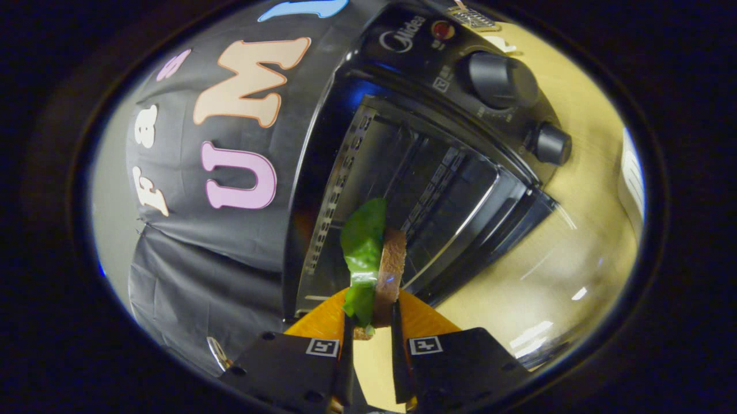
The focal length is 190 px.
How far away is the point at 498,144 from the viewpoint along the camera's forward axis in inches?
3.49

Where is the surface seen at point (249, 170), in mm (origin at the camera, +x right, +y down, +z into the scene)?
(-421, -172, 523)

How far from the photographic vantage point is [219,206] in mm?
577

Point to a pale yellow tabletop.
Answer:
(553, 276)

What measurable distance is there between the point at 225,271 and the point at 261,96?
925mm

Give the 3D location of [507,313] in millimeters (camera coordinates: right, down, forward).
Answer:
(147, 124, 139)

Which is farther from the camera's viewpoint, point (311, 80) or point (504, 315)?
point (311, 80)

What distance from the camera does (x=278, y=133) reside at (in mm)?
469

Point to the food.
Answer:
(374, 259)

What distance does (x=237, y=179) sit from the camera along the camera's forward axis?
53.1cm

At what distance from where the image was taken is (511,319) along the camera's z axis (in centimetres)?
13.0

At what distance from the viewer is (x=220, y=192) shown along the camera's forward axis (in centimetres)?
54.2

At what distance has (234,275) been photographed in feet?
2.38

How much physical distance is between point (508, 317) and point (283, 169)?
68.7 centimetres

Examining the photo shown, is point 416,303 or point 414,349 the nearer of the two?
point 414,349

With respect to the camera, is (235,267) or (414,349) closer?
(414,349)

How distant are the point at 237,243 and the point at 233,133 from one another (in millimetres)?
587

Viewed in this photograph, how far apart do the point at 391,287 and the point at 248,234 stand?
83.1cm

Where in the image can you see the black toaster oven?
(414,34)

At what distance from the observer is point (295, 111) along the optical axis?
1.427 feet
